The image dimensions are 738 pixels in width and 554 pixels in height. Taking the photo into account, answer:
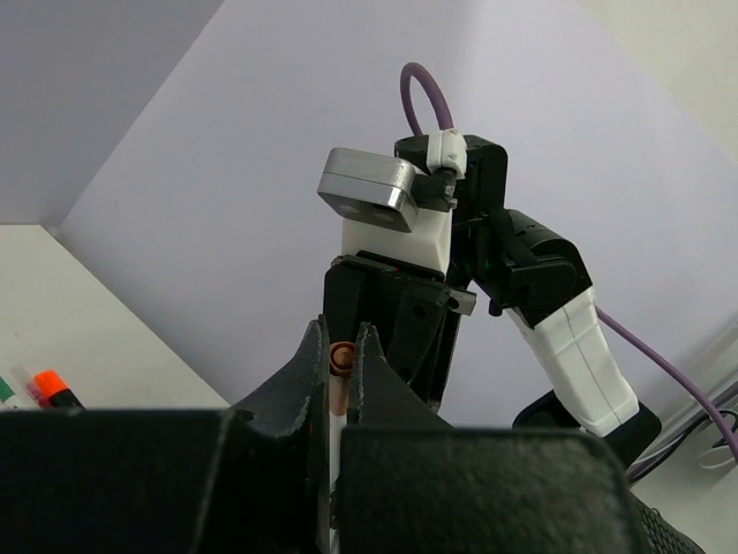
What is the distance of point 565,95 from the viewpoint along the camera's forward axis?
711 millimetres

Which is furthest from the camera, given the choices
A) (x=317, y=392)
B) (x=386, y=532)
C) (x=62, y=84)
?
(x=62, y=84)

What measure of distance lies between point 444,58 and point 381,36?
109 millimetres

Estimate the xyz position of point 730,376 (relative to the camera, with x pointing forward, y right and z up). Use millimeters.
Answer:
(715, 582, -155)

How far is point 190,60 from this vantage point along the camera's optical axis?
0.765 meters

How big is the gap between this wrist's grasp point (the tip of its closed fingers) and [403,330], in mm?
77

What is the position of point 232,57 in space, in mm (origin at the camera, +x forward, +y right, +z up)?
(756, -228, 376)

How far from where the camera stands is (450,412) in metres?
0.786

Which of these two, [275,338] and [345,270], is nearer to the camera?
[345,270]

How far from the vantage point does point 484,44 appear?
71.2 cm

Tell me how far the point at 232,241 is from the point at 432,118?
40.0 cm

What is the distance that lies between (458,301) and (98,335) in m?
0.643

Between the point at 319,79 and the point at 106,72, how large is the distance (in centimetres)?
32.0

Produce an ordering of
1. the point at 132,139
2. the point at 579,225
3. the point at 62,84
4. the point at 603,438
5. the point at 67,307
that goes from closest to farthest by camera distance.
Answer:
1. the point at 603,438
2. the point at 62,84
3. the point at 67,307
4. the point at 579,225
5. the point at 132,139

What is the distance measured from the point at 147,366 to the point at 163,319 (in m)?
0.138

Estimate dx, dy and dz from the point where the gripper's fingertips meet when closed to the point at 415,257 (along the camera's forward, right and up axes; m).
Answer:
(0.087, 0.031, 0.029)

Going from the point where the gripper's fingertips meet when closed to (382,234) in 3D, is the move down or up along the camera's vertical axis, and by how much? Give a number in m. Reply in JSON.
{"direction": "up", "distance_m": 0.041}

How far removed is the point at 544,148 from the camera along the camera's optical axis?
725mm

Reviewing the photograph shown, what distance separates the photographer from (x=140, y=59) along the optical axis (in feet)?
2.282

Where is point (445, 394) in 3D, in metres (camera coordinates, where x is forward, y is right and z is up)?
(0.783, 0.136, -0.198)

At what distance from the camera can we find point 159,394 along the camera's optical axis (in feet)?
2.225

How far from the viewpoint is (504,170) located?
0.960ft

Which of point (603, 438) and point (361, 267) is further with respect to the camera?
point (603, 438)

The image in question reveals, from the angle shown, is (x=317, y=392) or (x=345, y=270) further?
(x=345, y=270)

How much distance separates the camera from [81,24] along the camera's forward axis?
57.7 cm

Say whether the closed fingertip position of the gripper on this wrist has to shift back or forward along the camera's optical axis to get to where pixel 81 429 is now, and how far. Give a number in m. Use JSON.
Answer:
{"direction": "back", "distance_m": 0.117}

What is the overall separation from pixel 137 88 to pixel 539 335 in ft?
2.408
